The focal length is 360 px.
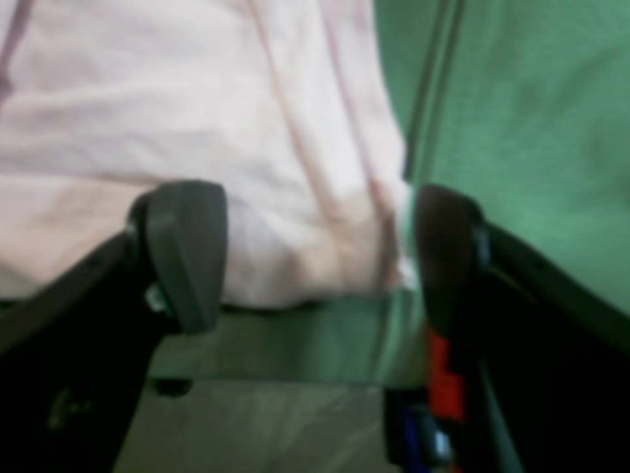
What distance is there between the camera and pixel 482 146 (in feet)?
0.416

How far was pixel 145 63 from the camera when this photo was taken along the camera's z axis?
0.115 m

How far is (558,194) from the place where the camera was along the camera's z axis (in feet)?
0.431

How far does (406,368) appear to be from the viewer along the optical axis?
0.464ft

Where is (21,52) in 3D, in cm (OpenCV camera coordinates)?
(-9.1, -5.7, 11.2)

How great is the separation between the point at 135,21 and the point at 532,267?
0.128 m

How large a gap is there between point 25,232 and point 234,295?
65 mm

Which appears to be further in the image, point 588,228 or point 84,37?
point 588,228

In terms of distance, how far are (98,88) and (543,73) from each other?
0.149m

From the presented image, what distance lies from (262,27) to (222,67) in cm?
1.8

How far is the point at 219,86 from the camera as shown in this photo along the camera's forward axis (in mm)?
118

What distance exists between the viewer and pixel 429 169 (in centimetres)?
12.7

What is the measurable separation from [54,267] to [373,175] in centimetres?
10.4

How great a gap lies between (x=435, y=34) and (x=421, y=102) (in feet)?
0.072

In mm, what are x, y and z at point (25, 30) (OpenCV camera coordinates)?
(-89, -63, 110)

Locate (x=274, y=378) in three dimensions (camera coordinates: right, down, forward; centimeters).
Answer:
(-1.6, 5.5, 14.1)

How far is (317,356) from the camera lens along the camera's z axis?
14.0cm

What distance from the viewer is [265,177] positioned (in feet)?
0.403

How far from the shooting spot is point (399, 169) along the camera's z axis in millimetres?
126
